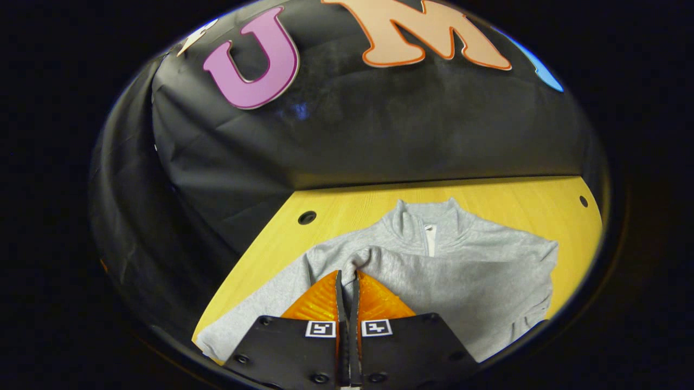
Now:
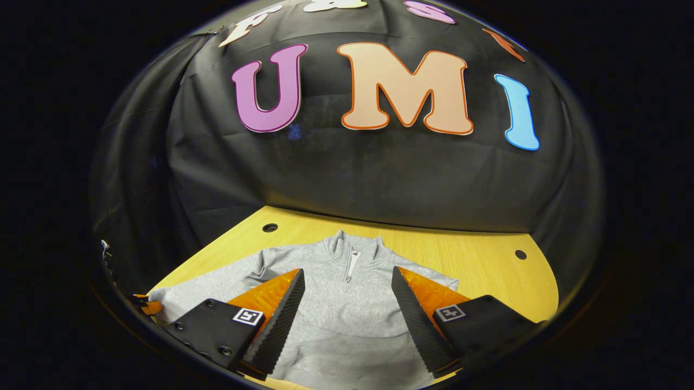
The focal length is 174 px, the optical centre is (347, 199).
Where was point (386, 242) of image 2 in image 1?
[462, 204]
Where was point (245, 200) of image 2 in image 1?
[269, 192]
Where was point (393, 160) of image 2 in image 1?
[443, 100]
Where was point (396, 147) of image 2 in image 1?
[442, 82]
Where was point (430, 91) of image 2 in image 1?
[452, 28]
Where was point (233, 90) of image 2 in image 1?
[210, 78]
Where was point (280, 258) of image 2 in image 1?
[332, 258]
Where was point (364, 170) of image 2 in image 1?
[410, 118]
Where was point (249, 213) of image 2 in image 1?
[278, 206]
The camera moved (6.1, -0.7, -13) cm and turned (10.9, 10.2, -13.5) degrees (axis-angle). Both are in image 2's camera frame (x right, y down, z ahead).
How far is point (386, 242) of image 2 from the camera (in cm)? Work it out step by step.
Match in image 1: (462, 204)
Lens distortion: too large to triangulate
Estimated depth ≈ 48.8 cm
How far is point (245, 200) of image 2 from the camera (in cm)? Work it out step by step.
Match in image 1: (269, 192)
Lens distortion: too large to triangulate
Estimated depth ≈ 63.6 cm
